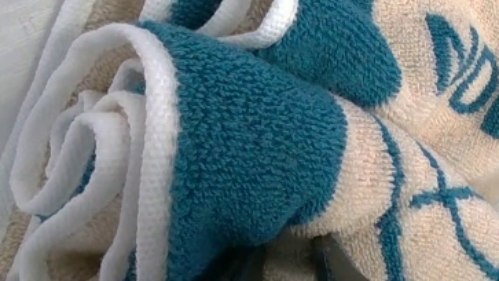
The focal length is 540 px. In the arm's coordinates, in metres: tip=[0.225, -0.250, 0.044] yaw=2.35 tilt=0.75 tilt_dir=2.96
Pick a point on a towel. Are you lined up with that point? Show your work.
Towel: at (344, 44)
Spot straight below the gripper: (228, 185)
Error right in the picture ≈ 0.012 m
Error up in the picture ≈ 0.053 m
Picture right, in the arm's axes = (cos(yaw), sin(yaw)) = (cos(2.35), sin(2.35)) = (-0.703, 0.711)
Picture up, in the arm's axes = (-sin(yaw), cos(yaw)) = (-0.711, -0.703)
Move = error right × picture right + error up × picture up = 0.012 × (-0.703, 0.711) + 0.053 × (-0.711, -0.703) = (-0.046, -0.029) m
Goal = tip + move = (0.225, -0.250) + (-0.046, -0.029) = (0.179, -0.279) m
Distance to move = √((-0.046)² + (-0.029)²) = 0.054 m
Lined up (within 0.02 m)? 0.054 ≥ 0.02, so no
